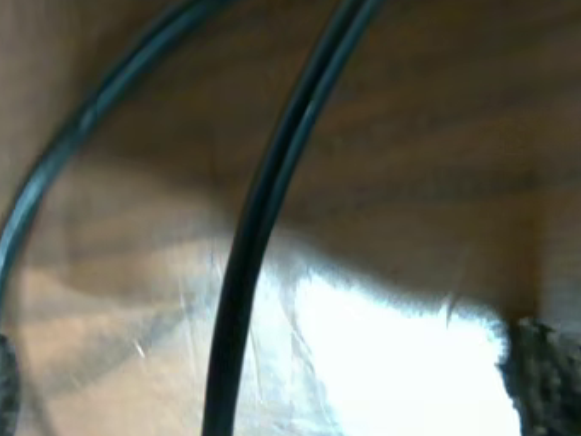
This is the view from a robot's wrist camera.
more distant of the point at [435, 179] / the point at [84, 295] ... the point at [84, 295]
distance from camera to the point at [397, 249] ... 9.8 cm
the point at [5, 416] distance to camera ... 8.8 cm
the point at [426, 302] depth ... 10.1 cm
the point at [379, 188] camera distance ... 9.4 cm
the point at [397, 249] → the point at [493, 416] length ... 3.9 cm
